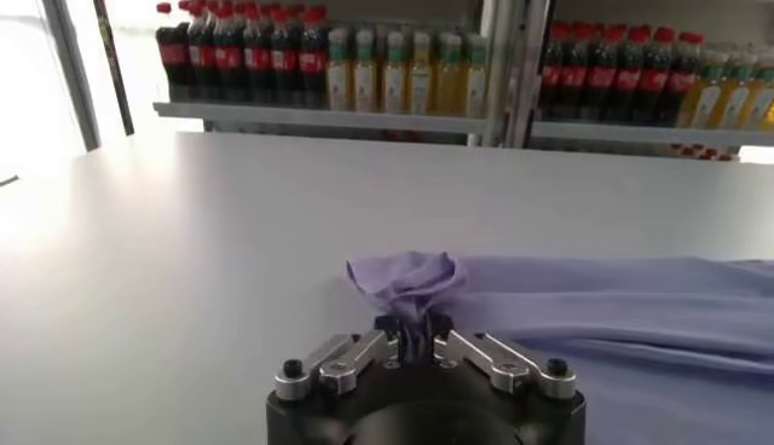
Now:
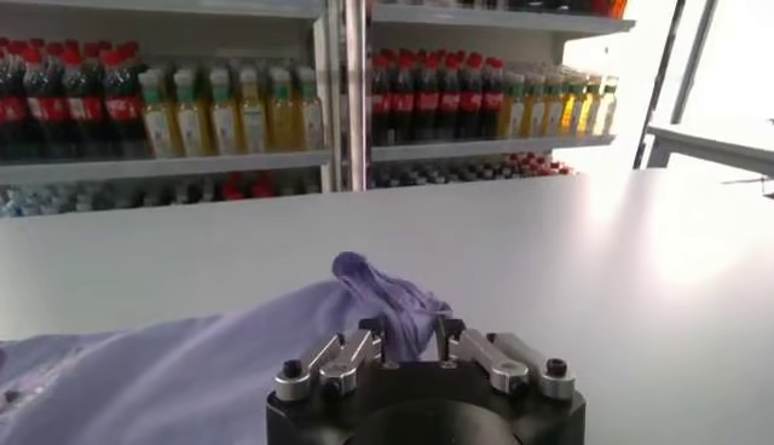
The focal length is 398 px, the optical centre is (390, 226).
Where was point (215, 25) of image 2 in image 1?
out of view
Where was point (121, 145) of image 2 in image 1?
[304, 95]
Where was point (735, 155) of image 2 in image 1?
out of view
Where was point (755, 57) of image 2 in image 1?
out of view
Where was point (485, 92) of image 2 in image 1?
[673, 72]
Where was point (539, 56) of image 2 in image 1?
[748, 34]
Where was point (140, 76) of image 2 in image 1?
[330, 34]
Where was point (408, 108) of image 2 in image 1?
[577, 83]
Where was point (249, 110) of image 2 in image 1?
[418, 72]
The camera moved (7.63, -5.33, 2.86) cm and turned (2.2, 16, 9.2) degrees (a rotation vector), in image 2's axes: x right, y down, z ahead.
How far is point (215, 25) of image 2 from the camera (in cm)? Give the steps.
Same point in image 1: out of view, so can't triangulate
Depth by eye ≈ 117.5 cm
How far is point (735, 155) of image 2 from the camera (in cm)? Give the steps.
Same point in image 1: out of view, so can't triangulate
Depth by eye ≈ 99.3 cm
